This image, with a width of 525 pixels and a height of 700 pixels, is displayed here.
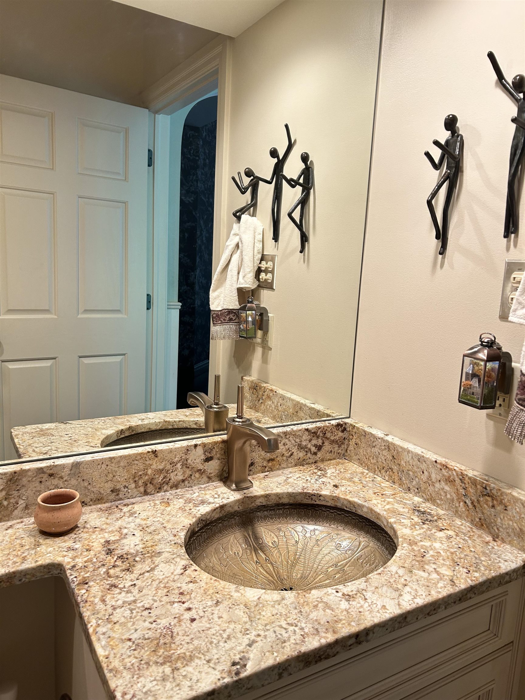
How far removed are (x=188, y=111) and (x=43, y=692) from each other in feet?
4.25

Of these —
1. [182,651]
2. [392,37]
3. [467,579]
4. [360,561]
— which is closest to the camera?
[182,651]

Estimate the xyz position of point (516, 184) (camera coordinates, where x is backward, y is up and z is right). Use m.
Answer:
(-1.01, 0.33, 0.51)

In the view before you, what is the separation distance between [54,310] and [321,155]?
86 cm

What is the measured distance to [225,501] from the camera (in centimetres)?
115

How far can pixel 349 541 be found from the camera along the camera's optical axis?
115 centimetres

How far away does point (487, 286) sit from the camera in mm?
1093

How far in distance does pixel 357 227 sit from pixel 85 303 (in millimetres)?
786

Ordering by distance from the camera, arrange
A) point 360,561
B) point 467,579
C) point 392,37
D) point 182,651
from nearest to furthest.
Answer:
point 182,651 < point 467,579 < point 360,561 < point 392,37

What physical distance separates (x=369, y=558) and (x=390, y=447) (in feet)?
1.06

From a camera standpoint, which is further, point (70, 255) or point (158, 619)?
point (70, 255)

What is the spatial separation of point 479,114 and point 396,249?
36 centimetres

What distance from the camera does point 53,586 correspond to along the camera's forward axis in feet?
3.38

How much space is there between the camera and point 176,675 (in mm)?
664

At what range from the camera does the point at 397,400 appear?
1348 millimetres

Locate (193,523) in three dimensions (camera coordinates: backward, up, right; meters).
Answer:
(-1.05, -0.36, -0.14)

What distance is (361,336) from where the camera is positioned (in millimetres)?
1464

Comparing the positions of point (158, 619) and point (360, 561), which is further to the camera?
point (360, 561)

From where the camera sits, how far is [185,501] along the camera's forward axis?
1.14 m

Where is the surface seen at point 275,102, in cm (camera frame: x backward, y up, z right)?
(-136, 66, 3)

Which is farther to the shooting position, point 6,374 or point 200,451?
point 200,451

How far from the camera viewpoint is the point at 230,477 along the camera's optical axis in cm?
123

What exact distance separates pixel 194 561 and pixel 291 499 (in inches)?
11.8
